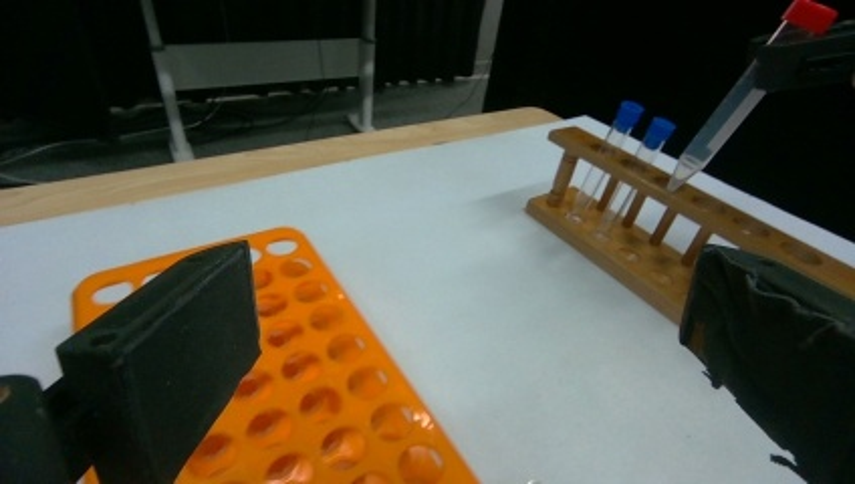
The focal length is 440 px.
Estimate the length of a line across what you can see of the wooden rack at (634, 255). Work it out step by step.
True size ≈ 9.1 cm
Edges: (655, 307), (712, 196)
Size in the image = √((712 − 655)² + (307 − 196)²) = 125 px
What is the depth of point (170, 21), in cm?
157.6
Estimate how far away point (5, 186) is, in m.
1.370
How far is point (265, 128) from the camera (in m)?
1.897
